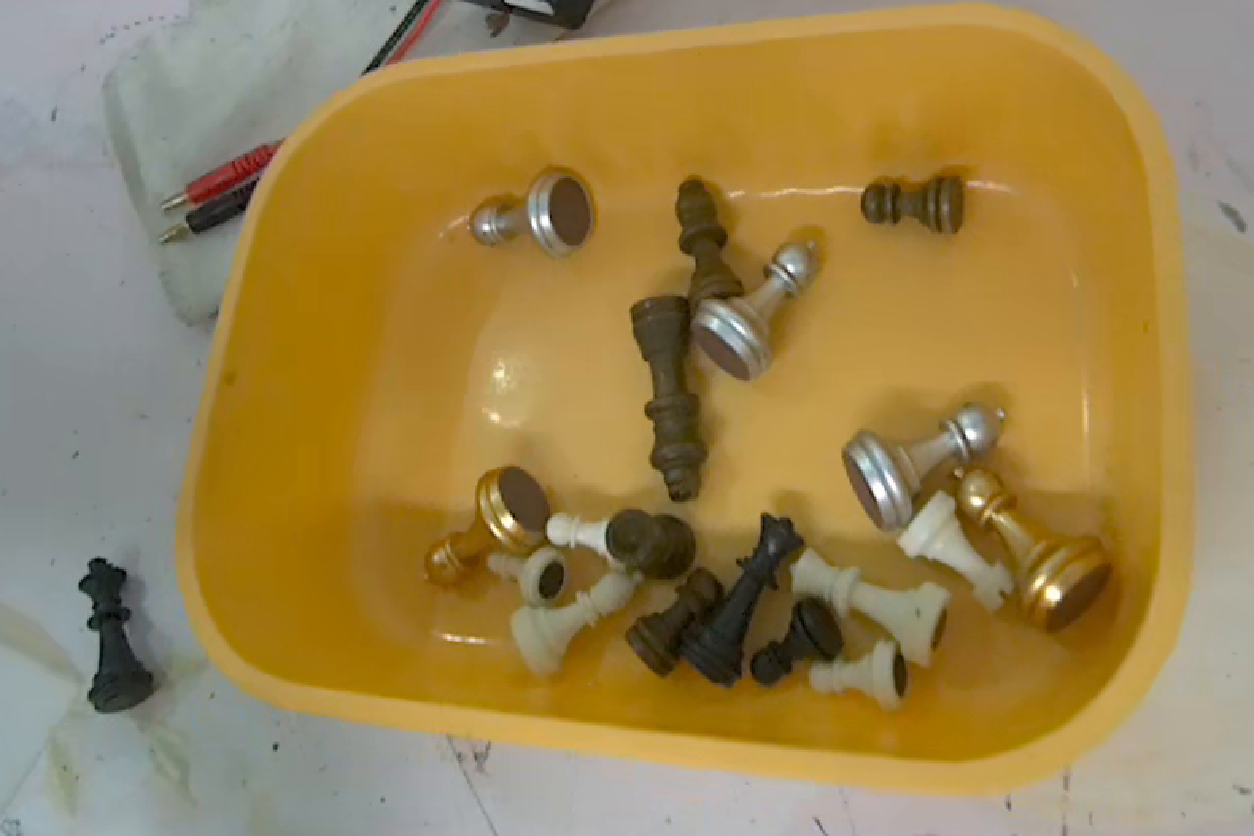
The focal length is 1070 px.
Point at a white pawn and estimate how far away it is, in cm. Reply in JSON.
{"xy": [911, 612], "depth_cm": 26.1}
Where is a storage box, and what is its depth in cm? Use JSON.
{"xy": [412, 359], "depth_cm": 34.5}
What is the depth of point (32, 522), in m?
0.382
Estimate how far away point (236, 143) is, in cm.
39.6
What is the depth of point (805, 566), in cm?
27.7
